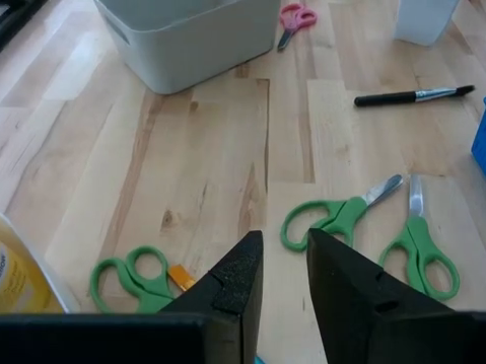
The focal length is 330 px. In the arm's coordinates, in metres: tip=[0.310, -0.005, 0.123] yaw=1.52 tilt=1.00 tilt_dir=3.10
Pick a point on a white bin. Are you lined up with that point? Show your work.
White bin: at (184, 40)
Going straight down, the gripper lands at: (272, 339)
Offset right in the picture ≈ -0.085 m
Offset up in the picture ≈ 0.265 m
Picture right, in the arm's axes = (cos(yaw), sin(yaw)) = (cos(1.52), sin(1.52)) = (0.051, 0.999)
Picture up, in the arm's axes = (-sin(yaw), cos(yaw)) = (-0.999, 0.051)
Move = offset right * picture right + offset up * picture up = -0.085 * (0.051, 0.999) + 0.265 * (-0.999, 0.051) = (-0.269, -0.071) m
Goal = tip + move = (0.310, -0.005) + (-0.269, -0.071) = (0.041, -0.076) m
Distance to move = sqrt((-0.269)^2 + (-0.071)^2) = 0.278 m
Lined up (within 0.02 m)? 0.278 >= 0.02, so no
